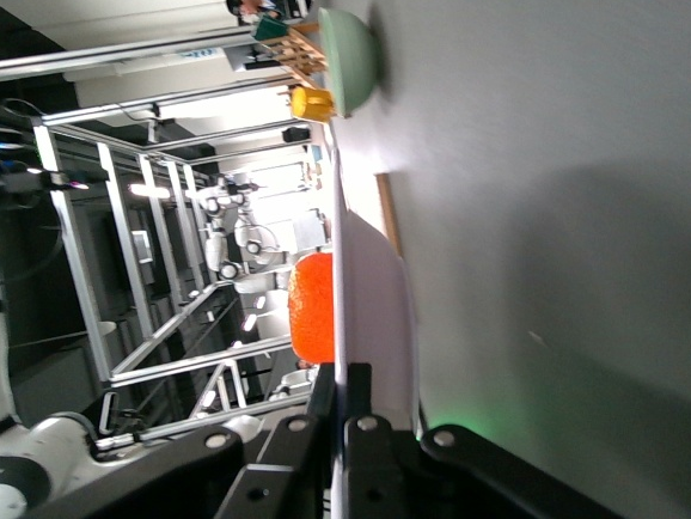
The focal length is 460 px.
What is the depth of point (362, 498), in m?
0.087
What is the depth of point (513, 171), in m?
0.266
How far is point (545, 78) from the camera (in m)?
0.215
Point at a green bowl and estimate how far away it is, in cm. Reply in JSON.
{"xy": [350, 47], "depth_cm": 54.5}
